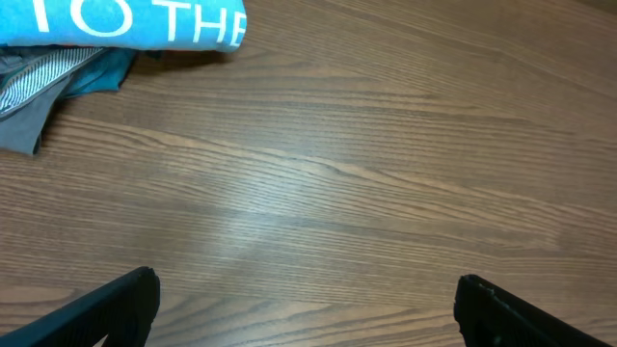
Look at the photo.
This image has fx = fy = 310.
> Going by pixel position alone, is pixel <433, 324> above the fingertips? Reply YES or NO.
NO
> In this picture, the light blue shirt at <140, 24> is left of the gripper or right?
left
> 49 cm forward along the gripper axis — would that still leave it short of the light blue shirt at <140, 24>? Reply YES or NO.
NO
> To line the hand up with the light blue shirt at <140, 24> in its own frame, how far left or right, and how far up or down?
left 13.6 cm; up 7.0 cm
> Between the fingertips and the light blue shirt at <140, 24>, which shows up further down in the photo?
the fingertips
